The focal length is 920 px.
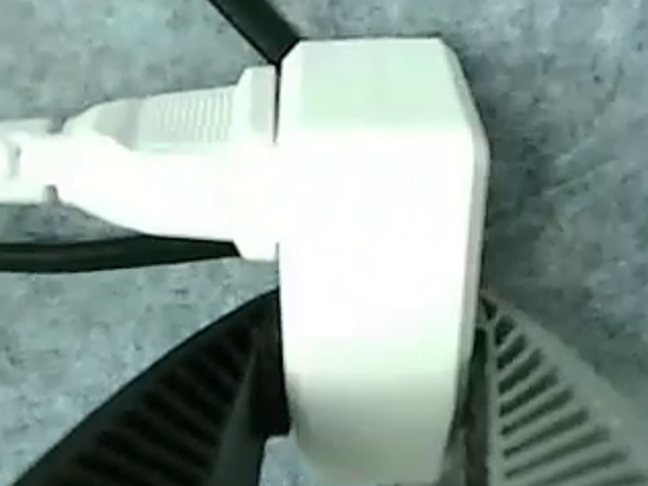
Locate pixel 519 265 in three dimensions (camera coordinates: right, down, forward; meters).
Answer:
(0.025, 0.003, 0.117)

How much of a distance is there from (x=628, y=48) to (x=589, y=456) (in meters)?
0.045

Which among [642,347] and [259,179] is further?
[642,347]

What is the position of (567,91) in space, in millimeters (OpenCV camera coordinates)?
(28, -18, 105)

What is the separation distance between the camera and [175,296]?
12.0 centimetres

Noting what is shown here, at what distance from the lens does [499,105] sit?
106 mm

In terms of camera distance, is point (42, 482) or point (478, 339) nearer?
point (42, 482)

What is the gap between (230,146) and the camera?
0.101 meters

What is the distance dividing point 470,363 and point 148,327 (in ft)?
0.138

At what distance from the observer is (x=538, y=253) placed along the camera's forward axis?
0.116 metres

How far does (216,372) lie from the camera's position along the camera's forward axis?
0.109 m

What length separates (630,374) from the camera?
125 mm

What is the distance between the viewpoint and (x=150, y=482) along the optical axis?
93 millimetres

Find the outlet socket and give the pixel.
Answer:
[376, 261]

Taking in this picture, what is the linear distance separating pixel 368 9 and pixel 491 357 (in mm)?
42

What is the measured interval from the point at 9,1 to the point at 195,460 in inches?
2.09

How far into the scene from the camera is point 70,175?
0.349 feet
